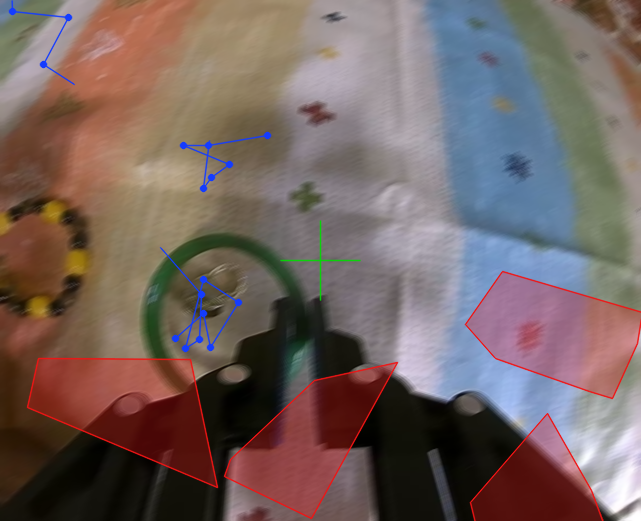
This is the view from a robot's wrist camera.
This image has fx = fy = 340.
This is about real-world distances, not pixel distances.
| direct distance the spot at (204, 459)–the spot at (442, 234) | 152 mm |
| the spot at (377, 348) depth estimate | 154 mm |
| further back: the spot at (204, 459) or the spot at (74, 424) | The spot at (74, 424) |
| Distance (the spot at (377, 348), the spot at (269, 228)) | 78 mm |
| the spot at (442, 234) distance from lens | 167 mm |
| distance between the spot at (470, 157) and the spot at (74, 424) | 281 mm |
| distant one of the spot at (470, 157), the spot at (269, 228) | The spot at (470, 157) |
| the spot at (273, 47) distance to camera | 197 mm |
